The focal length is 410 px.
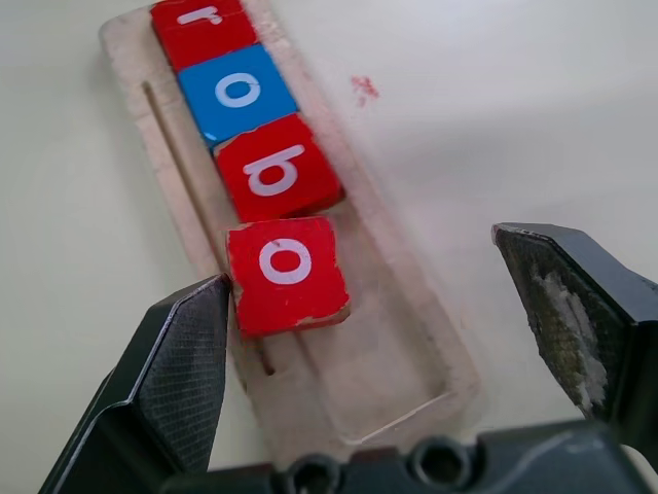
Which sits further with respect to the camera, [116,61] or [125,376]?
[116,61]

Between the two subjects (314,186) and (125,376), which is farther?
(314,186)

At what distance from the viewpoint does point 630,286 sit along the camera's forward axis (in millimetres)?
63

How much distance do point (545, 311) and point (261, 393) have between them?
7.3 cm

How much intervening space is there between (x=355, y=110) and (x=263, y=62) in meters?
0.035

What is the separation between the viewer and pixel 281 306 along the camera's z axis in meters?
0.104

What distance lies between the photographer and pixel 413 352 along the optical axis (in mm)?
116

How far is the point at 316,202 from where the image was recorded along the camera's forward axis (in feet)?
0.398

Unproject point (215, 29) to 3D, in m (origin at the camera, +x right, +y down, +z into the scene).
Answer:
(-0.037, -0.074, 0.137)

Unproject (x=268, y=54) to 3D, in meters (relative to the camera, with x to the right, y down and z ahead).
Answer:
(-0.019, -0.065, 0.136)

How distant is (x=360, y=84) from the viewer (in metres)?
0.146

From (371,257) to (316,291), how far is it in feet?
0.087

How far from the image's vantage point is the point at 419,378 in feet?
0.371

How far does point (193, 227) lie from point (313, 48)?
81 millimetres

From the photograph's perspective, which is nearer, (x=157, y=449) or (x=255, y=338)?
(x=157, y=449)

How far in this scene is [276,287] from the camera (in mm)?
105

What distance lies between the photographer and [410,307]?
0.119 m

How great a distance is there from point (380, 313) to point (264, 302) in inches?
1.41

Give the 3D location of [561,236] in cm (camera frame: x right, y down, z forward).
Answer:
(4.6, -0.2, 7.7)

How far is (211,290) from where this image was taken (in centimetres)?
9.1
